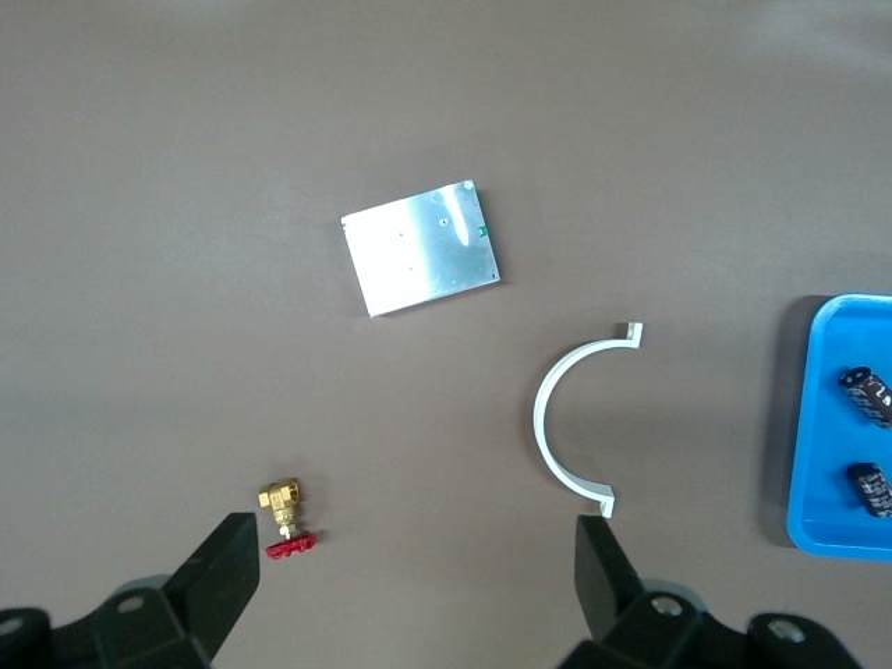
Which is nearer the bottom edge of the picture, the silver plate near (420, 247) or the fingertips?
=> The fingertips.
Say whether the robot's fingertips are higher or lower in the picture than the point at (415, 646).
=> Higher.
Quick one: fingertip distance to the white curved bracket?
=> 0.422 meters.
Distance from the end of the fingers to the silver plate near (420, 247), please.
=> 0.379 meters.
